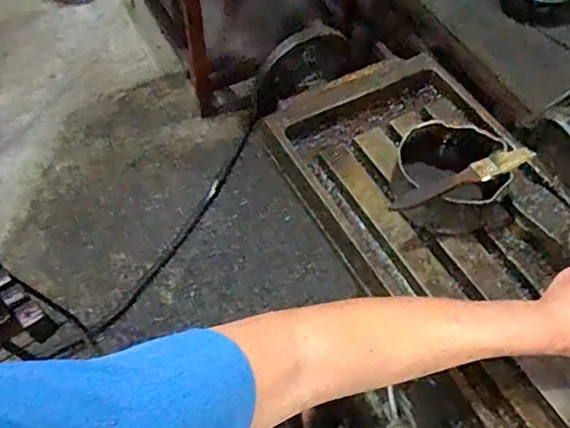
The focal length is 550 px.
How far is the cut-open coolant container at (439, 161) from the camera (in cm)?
55.3
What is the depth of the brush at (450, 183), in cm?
51.4
